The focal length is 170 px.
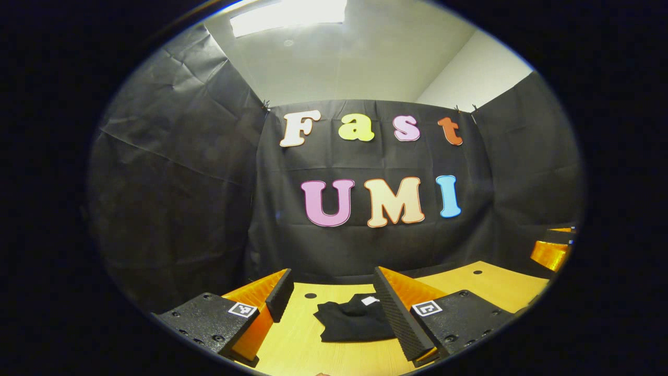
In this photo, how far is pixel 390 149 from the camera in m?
0.937

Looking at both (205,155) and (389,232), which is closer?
(205,155)

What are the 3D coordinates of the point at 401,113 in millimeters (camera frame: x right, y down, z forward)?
(479, -615, 990)

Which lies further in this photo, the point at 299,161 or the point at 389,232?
the point at 299,161

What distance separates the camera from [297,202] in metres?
0.941

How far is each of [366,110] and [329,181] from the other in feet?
2.087

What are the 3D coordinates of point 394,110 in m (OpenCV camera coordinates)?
(0.431, -0.645, 1.002)

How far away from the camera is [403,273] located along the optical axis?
2.585ft

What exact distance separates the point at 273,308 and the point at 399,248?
0.881m

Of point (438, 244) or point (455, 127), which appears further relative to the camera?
point (455, 127)

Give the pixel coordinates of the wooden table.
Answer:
(313,350)

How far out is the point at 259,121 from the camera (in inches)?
38.61

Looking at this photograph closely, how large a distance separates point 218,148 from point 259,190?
1.403 feet

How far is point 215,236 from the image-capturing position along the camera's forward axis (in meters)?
0.541

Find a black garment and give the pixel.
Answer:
(355, 324)

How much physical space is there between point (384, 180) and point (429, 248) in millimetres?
524

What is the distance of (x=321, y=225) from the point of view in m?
0.894

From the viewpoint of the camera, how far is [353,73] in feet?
5.675

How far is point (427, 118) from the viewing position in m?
0.955
